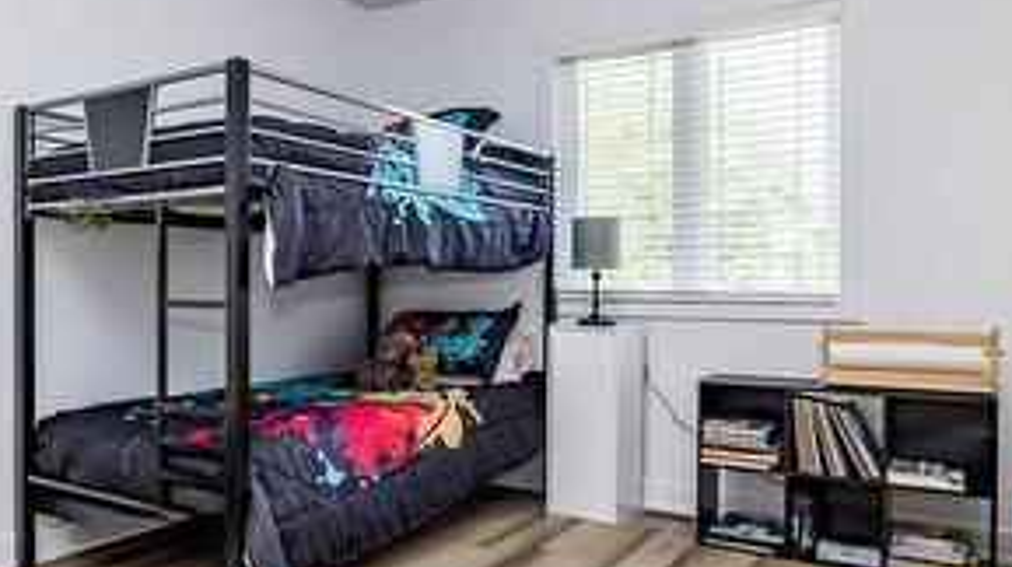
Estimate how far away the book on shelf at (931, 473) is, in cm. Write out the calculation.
Endpoints: (886, 470), (966, 481)
Actual span ~ 26.2 cm
Span in pixels = sqrt((966 - 886)**2 + (481 - 470)**2) = 81 px
Focal length ~ 830 px
Depth = focal length * actual span / span in pixels = 830 * 26.2 / 81 = 268.5 cm
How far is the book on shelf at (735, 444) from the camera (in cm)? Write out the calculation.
Endpoints: (698, 439), (782, 446)
Actual span ~ 30.5 cm
Span in pixels = sqrt((782 - 698)**2 + (446 - 439)**2) = 84 px
Depth = focal length * actual span / span in pixels = 830 * 30.5 / 84 = 301.4 cm
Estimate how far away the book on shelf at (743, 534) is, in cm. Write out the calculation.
Endpoints: (706, 527), (783, 538)
Actual span ~ 28.4 cm
Span in pixels = sqrt((783 - 706)**2 + (538 - 527)**2) = 78 px
Depth = focal length * actual span / span in pixels = 830 * 28.4 / 78 = 302.2 cm
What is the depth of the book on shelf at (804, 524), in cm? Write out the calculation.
Endpoints: (802, 489), (803, 558)
Actual span ~ 24.1 cm
Span in pixels = sqrt((803 - 802)**2 + (558 - 489)**2) = 69 px
Depth = focal length * actual span / span in pixels = 830 * 24.1 / 69 = 289.9 cm
